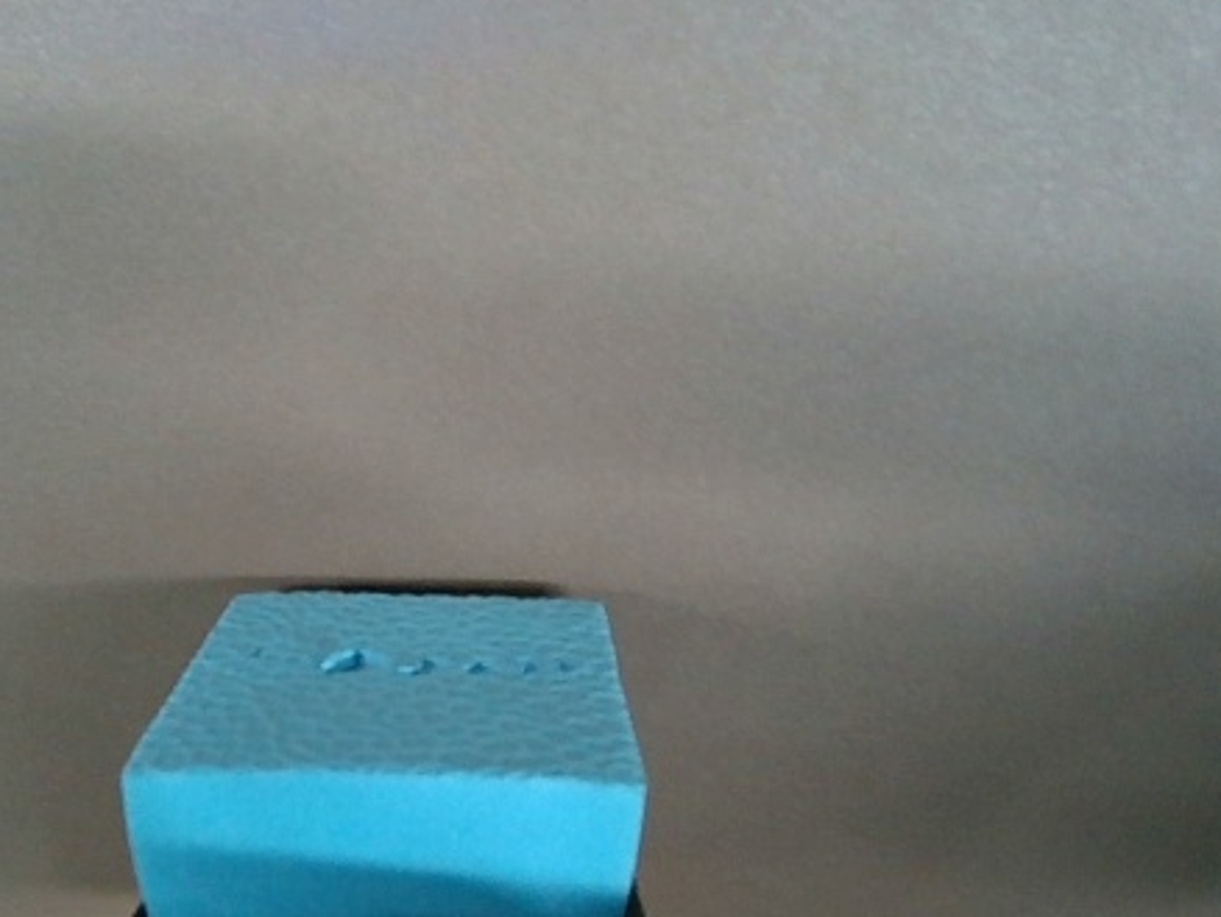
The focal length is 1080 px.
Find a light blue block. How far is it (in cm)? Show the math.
Position in the image: (388, 787)
Opposite edges: (140, 889), (628, 889)
Apparent span = 628 - 140 = 488 px
Physical span ~ 5.6 cm
Depth = focal length * physical span / apparent span = 1080 * 5.6 / 488 = 12.4 cm
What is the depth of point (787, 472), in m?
0.175
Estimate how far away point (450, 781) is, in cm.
11.9
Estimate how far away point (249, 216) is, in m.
0.161
